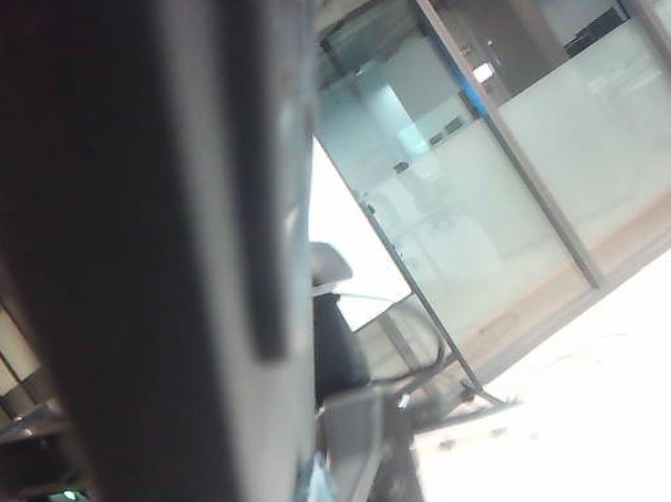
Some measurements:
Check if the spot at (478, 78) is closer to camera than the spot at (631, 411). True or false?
False.

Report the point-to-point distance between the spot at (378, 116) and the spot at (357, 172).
Approximately 0.35 metres.

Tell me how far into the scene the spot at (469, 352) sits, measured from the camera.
Approximately 3.27 metres.

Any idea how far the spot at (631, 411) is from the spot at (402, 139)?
Approximately 2.72 metres.

